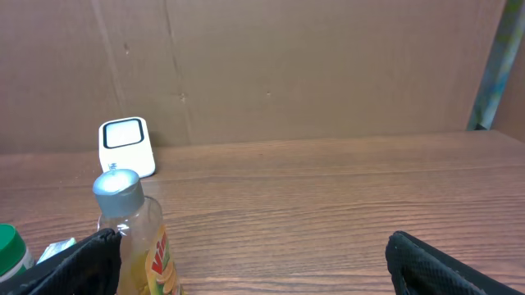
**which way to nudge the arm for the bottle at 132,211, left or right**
left

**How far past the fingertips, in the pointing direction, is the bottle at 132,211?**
80 millimetres

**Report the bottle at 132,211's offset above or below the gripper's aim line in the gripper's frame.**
50 millimetres down

